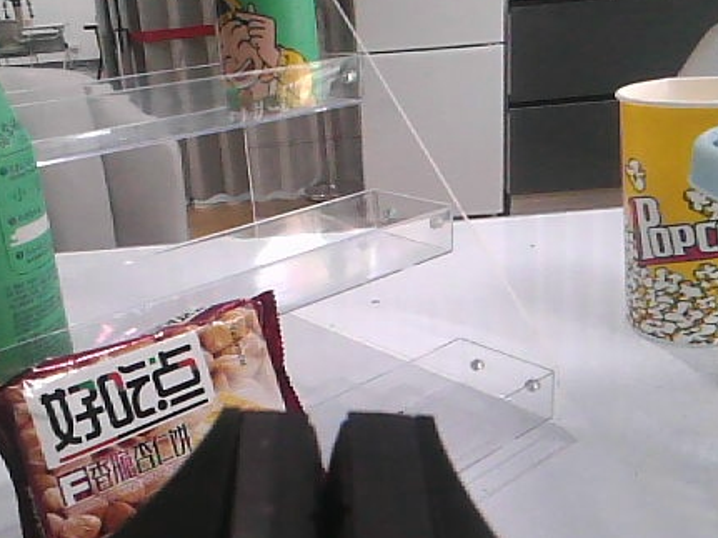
depth at the snack packet at (x=134, y=420): 34.6 cm
the surface at (x=305, y=5) depth: 51.6 cm
Euclidean distance the surface at (x=457, y=235) to the surface at (x=658, y=480): 46.5 cm
how much farther the surface at (x=154, y=212) is than the surface at (x=658, y=480): 122.3 cm
the surface at (x=457, y=235) distance to camera: 88.7 cm
the snack packet at (x=134, y=420) → the surface at (x=567, y=283) length: 48.1 cm
camera depth of the surface at (x=282, y=505): 9.1 cm
